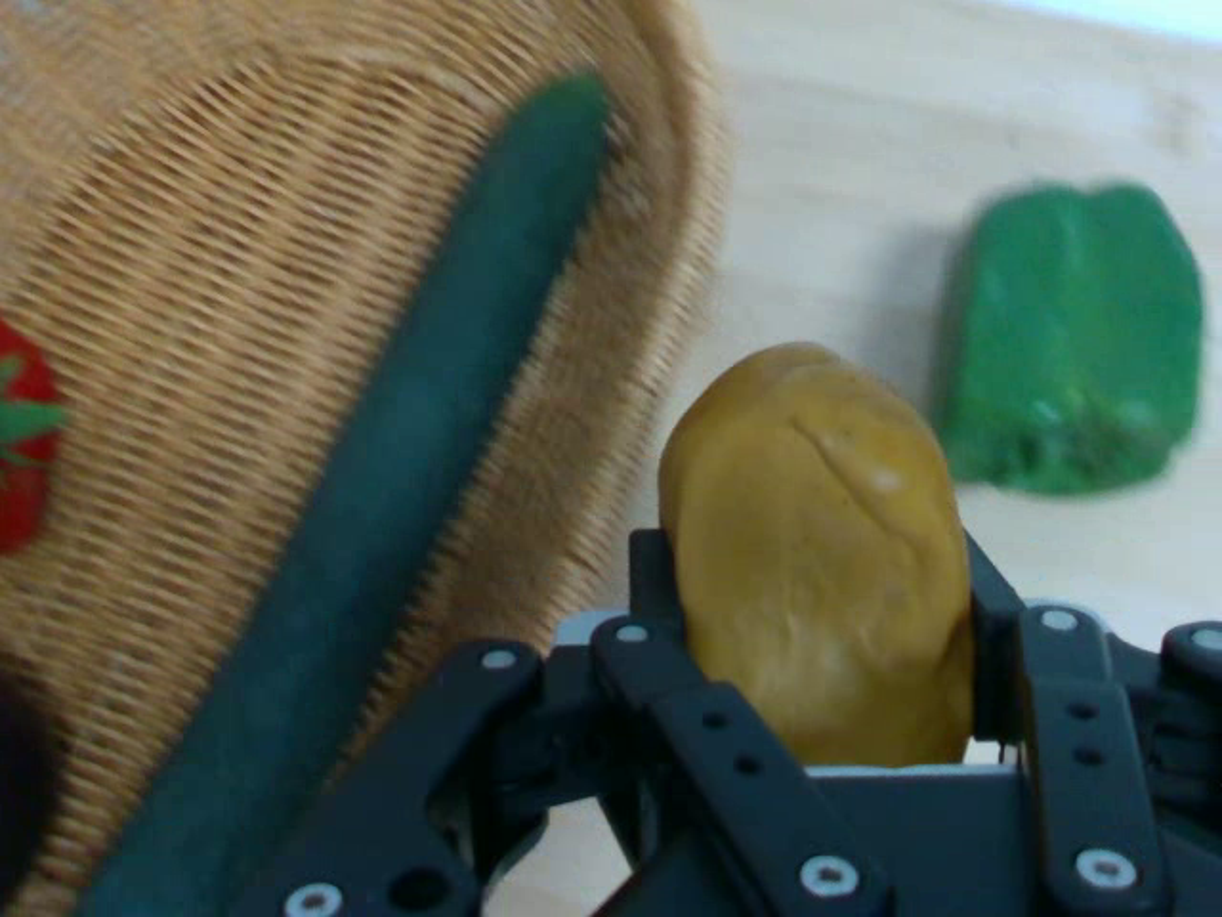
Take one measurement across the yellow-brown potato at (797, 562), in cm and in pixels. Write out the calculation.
Real span ≈ 4.1 cm
Endpoints: (676, 580), (963, 539)
Span in the image = √((963 - 676)² + (580 - 539)²) = 290 px
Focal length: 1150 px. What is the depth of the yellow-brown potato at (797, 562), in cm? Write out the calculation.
Distance from the camera = focal length × real span / span in the image = 1150 × 4.1 / 290 = 16.3 cm
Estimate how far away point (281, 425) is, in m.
0.350
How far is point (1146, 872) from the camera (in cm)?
9.3
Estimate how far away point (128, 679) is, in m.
0.328
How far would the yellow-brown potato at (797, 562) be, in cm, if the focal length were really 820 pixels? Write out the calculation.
Distance from the camera = focal length × real span / span in the image = 820 × 4.1 / 290 = 11.6 cm
